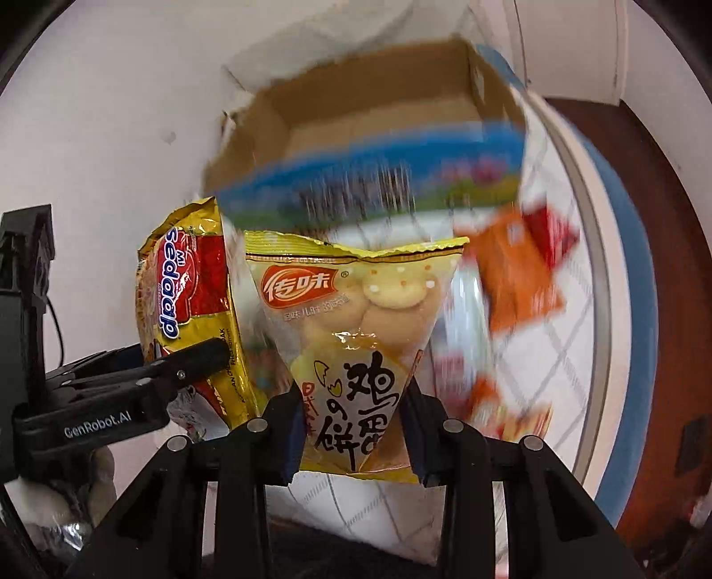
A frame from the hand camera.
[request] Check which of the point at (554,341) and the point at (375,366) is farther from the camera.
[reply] point at (554,341)
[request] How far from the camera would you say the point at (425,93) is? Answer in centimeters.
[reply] 33.8
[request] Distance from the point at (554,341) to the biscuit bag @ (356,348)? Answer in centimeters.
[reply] 21.8
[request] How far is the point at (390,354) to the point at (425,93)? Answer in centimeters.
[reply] 44.5
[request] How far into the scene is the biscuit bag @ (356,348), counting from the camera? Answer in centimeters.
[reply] 9.0
